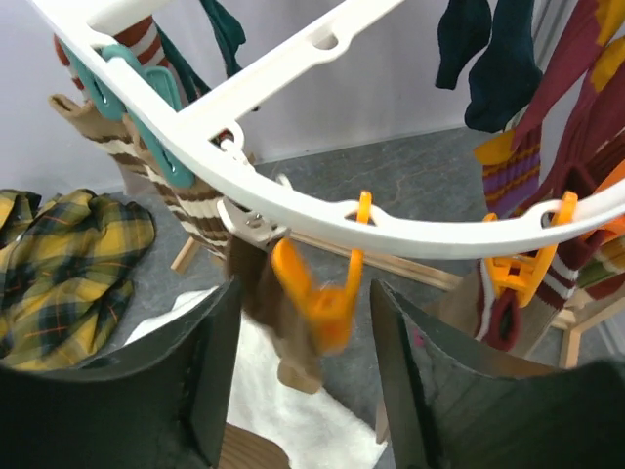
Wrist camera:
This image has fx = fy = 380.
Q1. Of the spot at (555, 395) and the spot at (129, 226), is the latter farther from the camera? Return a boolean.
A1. true

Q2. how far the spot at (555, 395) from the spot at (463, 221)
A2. 0.631 m

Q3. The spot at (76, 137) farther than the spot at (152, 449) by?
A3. 0.631 m

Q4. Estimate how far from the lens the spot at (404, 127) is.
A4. 0.741 m

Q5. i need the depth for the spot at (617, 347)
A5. 0.509 m

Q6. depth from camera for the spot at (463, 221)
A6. 0.632 m

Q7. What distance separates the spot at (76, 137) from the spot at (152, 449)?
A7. 0.782 m

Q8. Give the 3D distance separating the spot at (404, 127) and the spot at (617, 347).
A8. 0.487 m

